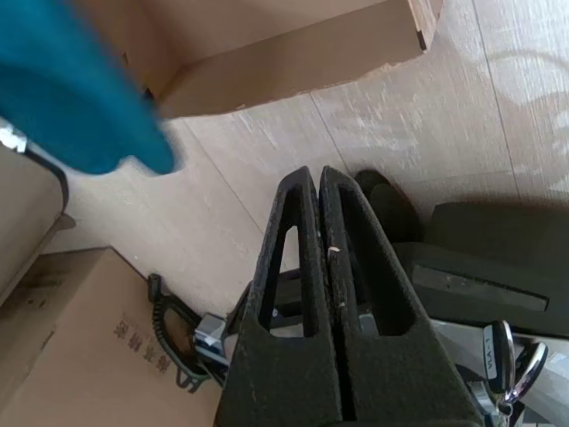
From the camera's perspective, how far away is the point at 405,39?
0.40 meters

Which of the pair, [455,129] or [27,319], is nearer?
[455,129]

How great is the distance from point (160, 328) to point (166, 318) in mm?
25

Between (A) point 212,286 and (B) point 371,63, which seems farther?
(A) point 212,286

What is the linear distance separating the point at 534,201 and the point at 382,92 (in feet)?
0.78

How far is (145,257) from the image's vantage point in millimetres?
1069

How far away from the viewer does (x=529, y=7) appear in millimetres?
449

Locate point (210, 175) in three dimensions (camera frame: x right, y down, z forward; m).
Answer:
(-0.120, -0.061, 0.789)

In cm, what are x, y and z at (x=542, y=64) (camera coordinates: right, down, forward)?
(25.1, -14.6, 48.6)

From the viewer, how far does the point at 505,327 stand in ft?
1.35

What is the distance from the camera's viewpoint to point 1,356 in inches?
37.89

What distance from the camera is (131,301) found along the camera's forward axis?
1.10 metres

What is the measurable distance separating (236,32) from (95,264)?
69.3cm

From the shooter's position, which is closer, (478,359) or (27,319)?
(478,359)

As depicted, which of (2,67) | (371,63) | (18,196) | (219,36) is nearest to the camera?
(2,67)

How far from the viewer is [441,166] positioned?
62.5 centimetres

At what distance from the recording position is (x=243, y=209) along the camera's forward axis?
2.718 ft

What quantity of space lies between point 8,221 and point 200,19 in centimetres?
53.9

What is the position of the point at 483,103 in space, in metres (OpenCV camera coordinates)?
(0.214, -0.119, 0.540)

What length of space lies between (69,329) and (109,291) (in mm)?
115

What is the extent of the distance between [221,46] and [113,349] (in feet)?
2.47

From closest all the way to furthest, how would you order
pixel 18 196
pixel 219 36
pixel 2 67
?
pixel 2 67 → pixel 219 36 → pixel 18 196

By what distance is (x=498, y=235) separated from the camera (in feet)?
1.80
